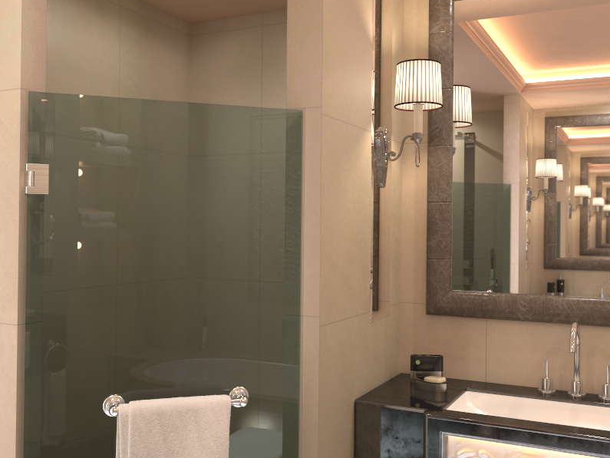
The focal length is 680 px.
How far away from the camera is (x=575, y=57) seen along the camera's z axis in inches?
95.7

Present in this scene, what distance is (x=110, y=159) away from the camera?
5.21 m

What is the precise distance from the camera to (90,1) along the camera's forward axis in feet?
9.58

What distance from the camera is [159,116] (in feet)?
17.6

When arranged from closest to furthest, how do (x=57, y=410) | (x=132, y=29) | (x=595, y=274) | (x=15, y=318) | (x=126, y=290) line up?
(x=15, y=318)
(x=595, y=274)
(x=132, y=29)
(x=57, y=410)
(x=126, y=290)

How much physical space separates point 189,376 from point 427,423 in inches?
122

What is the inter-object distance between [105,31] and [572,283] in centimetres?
220

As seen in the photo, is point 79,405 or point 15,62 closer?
point 15,62

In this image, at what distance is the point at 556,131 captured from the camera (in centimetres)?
246

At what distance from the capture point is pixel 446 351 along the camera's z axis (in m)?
2.66

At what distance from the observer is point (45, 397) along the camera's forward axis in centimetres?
468

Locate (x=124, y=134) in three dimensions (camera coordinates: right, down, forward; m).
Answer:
(-1.40, -0.73, 5.27)

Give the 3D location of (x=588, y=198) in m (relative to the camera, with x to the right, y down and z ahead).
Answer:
(1.01, -0.11, 2.41)

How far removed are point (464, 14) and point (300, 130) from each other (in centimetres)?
217

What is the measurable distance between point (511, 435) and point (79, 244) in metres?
3.79

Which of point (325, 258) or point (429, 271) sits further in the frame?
point (429, 271)

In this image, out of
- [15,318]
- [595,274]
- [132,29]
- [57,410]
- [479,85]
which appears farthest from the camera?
[57,410]

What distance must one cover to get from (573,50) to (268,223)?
2959 millimetres

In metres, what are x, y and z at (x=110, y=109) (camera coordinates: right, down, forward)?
(-1.51, -0.93, 5.28)

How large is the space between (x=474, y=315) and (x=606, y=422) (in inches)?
22.5

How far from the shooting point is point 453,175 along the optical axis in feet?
8.63

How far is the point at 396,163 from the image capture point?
105 inches
